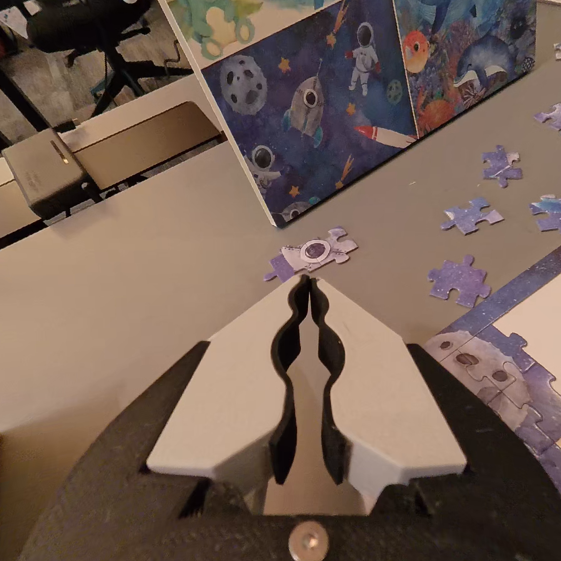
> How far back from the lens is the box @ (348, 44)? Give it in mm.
Around 251 millimeters.
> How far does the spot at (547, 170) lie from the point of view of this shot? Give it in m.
Close to 0.246 meters.
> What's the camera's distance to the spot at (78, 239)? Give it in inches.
About 12.9 inches from the camera.
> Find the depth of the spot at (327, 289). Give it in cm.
Maybe 12.2 centimeters.
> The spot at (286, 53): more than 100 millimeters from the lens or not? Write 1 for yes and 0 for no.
1
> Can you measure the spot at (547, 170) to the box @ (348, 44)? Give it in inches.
Best guess: 6.9 inches.
